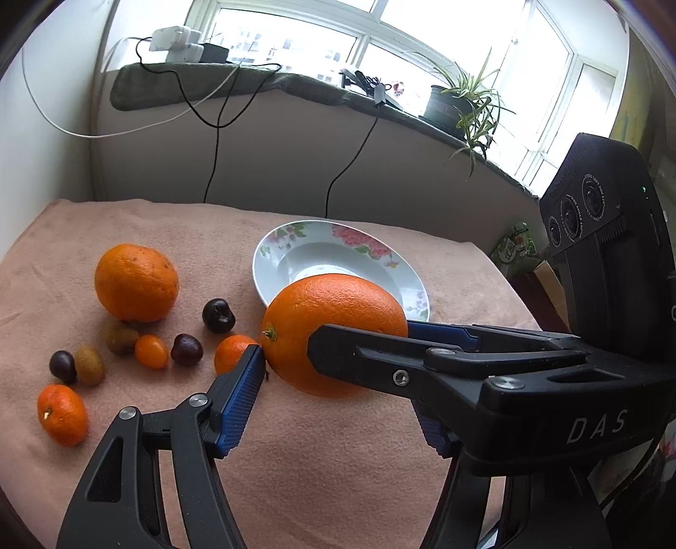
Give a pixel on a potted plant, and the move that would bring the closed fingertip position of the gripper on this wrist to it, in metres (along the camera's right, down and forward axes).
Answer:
(464, 101), offset (0.281, -0.418, 0.271)

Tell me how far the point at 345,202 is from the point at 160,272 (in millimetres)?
423

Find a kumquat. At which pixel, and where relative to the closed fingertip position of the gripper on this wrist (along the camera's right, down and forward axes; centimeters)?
[151, 350], offset (-12.6, 1.4, 1.3)

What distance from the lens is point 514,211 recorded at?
27.77 inches

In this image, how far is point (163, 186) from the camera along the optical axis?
1.246 ft

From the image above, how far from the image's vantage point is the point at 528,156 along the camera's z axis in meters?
1.459

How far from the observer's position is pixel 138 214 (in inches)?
9.80

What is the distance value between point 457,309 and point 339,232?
0.187 meters

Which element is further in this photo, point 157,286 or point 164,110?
point 164,110

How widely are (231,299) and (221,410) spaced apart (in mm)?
162

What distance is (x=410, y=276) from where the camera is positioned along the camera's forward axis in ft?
0.932

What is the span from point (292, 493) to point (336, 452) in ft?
0.140

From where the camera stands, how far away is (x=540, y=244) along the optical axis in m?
0.902

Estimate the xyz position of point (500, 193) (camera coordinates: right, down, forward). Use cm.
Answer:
(50.4, -26.3, 63.1)

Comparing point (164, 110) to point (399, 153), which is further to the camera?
point (399, 153)

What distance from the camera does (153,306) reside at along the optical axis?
15.2cm

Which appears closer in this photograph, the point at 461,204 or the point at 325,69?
the point at 461,204

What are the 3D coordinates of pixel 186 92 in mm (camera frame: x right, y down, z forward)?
(-234, -301, 283)

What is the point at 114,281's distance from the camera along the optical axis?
12.9cm

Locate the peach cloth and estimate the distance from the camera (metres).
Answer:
(338,455), 0.148 metres
